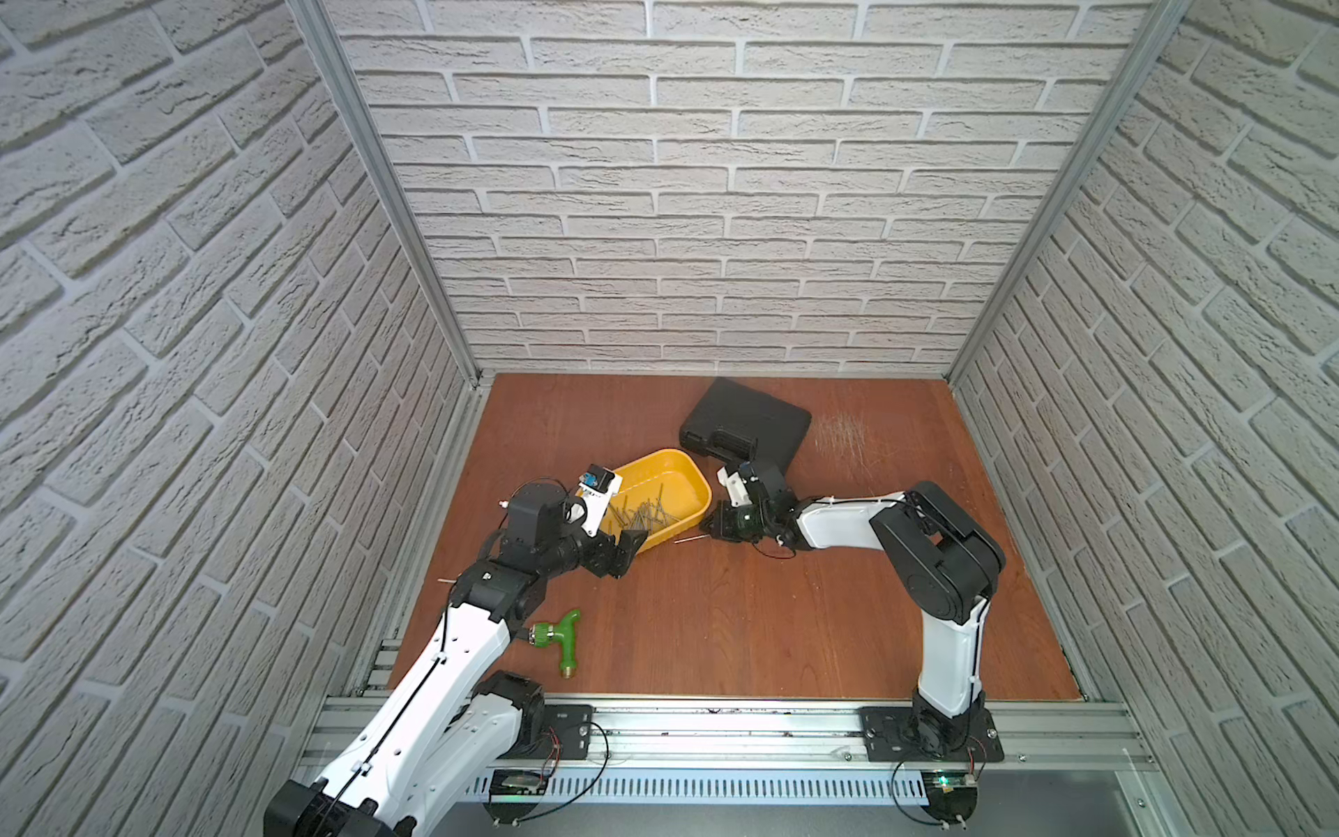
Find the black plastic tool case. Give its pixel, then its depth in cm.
(734, 423), 108.6 cm
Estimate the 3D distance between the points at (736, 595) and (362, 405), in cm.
72.1
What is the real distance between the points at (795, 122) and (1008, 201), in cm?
43.9
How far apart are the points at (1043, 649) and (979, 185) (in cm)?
81.3
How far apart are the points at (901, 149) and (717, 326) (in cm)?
48.8
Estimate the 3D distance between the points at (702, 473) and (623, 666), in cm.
36.2
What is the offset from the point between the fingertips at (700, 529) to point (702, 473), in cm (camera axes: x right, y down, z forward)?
0.4, -10.8, 0.6
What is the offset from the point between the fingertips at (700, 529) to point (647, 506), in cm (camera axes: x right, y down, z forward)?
-10.4, -4.1, 2.5
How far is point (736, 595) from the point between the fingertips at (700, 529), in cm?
13.8
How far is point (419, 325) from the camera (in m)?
1.040
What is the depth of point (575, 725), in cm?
75.6
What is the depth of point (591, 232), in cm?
98.5
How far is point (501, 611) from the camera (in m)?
0.529
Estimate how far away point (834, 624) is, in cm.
86.8
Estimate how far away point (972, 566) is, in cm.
53.0
